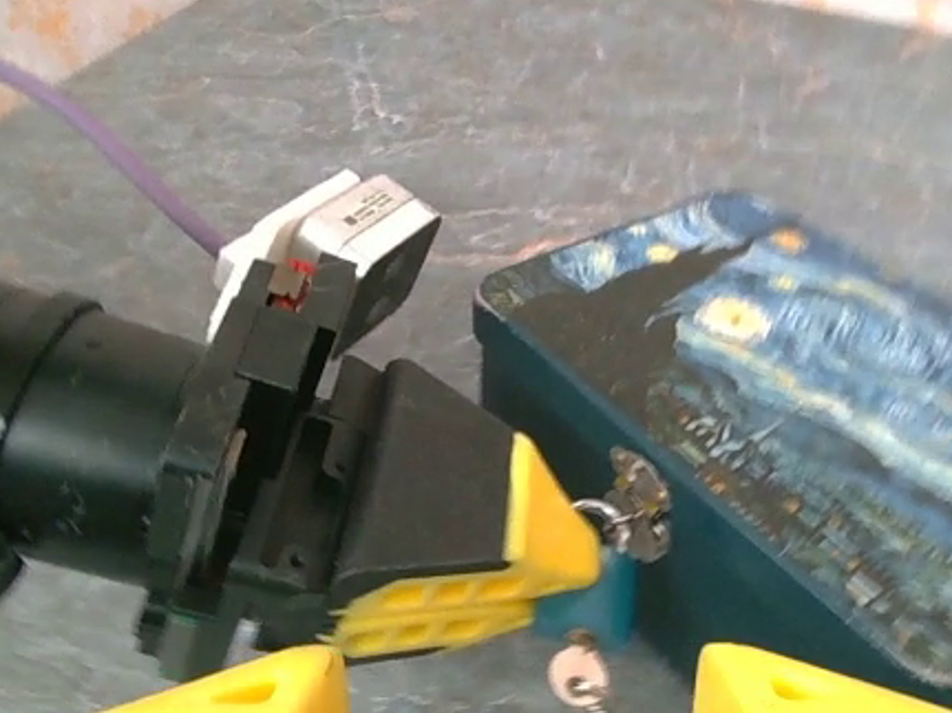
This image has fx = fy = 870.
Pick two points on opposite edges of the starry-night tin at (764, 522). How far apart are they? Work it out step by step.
Real size ≈ 14.2 cm
Edges: (686, 674), (889, 280)
Size in the image = √((889 − 686)² + (674 − 280)²) = 443 px
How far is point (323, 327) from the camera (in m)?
0.178
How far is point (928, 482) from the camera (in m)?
0.220
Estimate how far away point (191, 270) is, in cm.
47.1
